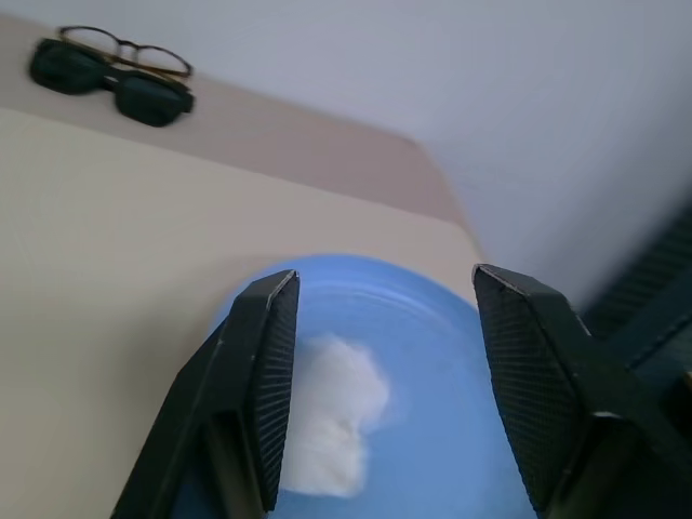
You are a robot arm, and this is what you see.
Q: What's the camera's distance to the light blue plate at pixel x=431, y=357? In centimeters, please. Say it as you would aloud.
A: twenty-six centimetres
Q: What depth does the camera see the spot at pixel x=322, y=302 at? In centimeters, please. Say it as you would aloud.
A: twenty-five centimetres
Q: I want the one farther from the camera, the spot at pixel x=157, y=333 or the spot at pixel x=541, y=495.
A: the spot at pixel x=157, y=333
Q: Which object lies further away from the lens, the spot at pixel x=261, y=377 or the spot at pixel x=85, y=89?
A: the spot at pixel x=85, y=89
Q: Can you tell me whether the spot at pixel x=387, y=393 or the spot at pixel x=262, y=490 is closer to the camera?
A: the spot at pixel x=262, y=490
